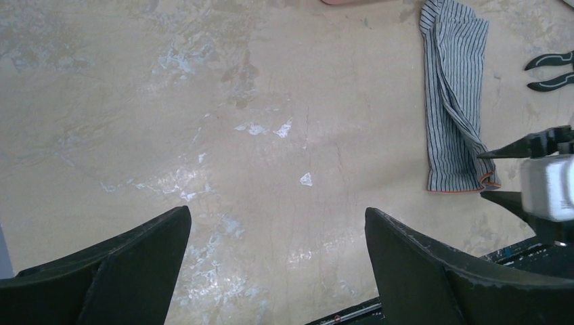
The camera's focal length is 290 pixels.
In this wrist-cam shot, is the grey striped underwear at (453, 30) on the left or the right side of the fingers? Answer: right
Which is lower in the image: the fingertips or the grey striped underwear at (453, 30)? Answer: the fingertips
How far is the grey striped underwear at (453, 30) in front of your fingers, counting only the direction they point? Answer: 33.7 centimeters
